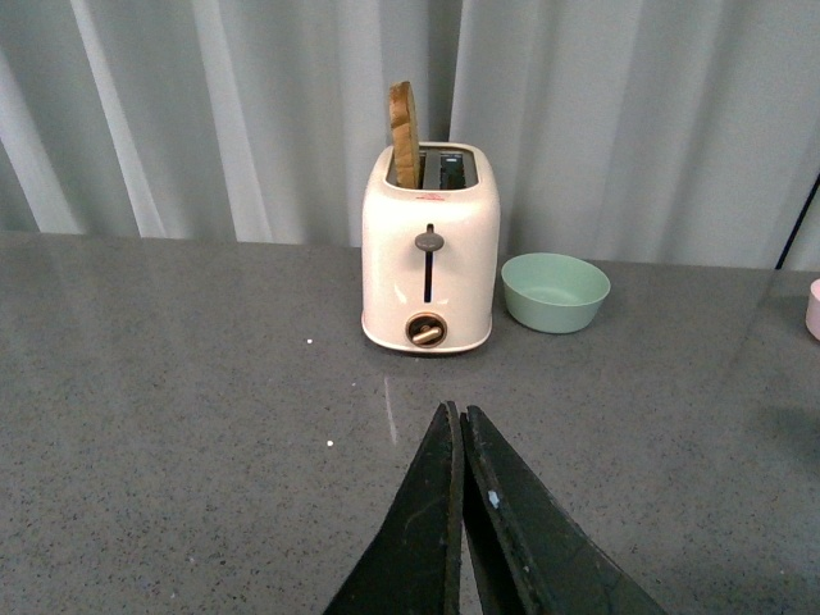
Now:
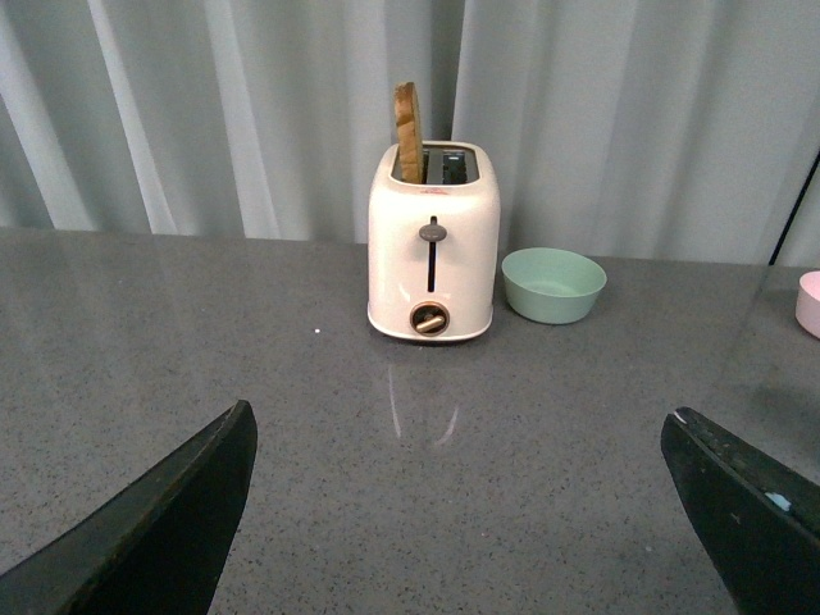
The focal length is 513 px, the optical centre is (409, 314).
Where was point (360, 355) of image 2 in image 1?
[354, 367]
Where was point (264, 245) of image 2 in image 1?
[256, 249]
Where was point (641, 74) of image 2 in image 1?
[646, 73]
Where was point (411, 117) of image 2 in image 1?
[407, 118]
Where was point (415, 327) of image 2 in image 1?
[411, 338]
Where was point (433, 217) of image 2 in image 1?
[430, 224]
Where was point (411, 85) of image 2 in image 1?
[407, 84]
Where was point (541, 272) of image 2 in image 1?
[542, 277]
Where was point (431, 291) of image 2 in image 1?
[427, 302]
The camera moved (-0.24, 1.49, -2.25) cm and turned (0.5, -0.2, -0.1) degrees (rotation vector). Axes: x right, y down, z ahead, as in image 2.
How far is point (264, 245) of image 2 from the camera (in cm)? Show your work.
Same point in image 1: (256, 249)
Lens distortion: small
Corrected for the turn = (256, 249) rotated by (-0.5, 0.2, 0.1) degrees = (258, 253)
Parallax in y = 253 - 245 = 8 px, too small to triangulate
Depth: about 77.0 cm
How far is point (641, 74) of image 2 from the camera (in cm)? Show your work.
Same point in image 1: (646, 73)
Lens distortion: small
Corrected for the turn = (646, 73) rotated by (-0.5, 0.2, 0.1) degrees = (648, 78)
Parallax in x = 648 - 641 = 7 px, too small to triangulate
Depth: about 61.5 cm
